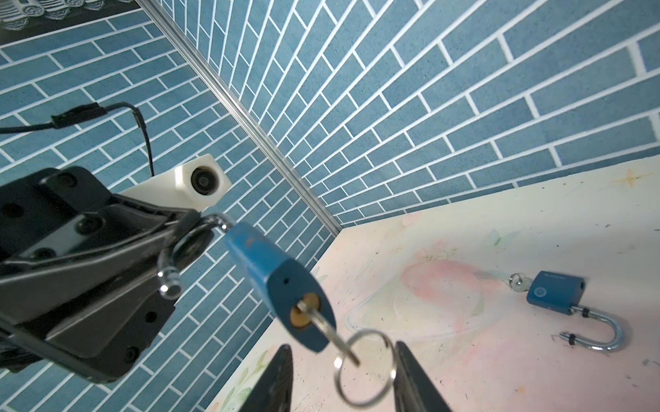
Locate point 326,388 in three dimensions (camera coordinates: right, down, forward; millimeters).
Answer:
(-4, 255, 348)

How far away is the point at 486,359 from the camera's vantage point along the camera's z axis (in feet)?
0.768

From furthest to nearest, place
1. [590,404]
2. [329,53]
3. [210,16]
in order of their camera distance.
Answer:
[210,16] → [329,53] → [590,404]

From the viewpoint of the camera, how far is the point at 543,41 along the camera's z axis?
28.4 cm

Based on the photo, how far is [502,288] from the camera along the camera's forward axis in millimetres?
280

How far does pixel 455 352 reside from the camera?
261 millimetres

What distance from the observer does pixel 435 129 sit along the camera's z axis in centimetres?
43.2

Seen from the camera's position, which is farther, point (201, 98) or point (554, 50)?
point (201, 98)

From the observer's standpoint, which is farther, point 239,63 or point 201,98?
point 201,98

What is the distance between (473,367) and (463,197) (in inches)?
12.75

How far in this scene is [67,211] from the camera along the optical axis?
0.116m

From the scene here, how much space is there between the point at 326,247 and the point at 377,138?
44.5 cm

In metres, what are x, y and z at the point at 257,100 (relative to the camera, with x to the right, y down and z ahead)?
(-0.204, -0.277, 0.705)

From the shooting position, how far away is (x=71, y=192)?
0.117 m

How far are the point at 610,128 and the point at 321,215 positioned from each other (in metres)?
0.686

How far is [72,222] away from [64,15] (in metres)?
0.836

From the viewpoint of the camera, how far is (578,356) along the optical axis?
0.617 ft

